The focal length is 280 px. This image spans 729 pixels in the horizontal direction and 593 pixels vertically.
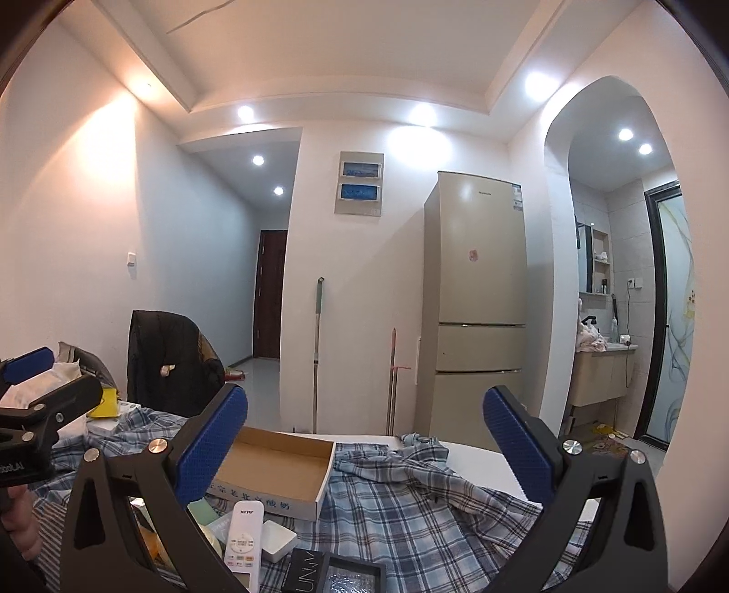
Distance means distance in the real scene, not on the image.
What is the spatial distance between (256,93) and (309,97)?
0.42 meters

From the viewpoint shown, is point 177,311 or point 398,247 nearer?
point 398,247

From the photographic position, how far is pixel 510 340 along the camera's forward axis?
1.36 metres

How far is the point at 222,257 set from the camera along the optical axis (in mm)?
3282

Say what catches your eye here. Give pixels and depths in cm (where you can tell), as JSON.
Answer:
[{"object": "fridge", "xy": [476, 310], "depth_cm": 136.6}, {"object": "empty cardboard box", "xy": [278, 470], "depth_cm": 40.5}, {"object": "white remote", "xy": [243, 543]}, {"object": "small white box", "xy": [279, 543]}, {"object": "plaid cloth", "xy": [410, 515], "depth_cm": 31.7}]

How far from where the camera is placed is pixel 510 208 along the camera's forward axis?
136.3 cm

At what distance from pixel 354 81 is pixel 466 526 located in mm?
2305

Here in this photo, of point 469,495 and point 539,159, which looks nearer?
point 469,495

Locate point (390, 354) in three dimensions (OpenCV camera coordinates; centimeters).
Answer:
(17.9, 33.3, 184.6)

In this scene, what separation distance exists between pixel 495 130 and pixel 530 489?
2468 millimetres

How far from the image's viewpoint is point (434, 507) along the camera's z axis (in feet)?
1.08

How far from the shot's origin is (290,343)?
6.064 feet

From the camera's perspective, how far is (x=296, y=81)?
1.54 m

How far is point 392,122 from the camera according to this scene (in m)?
1.89

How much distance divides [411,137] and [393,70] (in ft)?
1.89

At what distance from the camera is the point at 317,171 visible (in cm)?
188.1

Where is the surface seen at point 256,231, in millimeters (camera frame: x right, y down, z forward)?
(-1795, -1222, 4376)
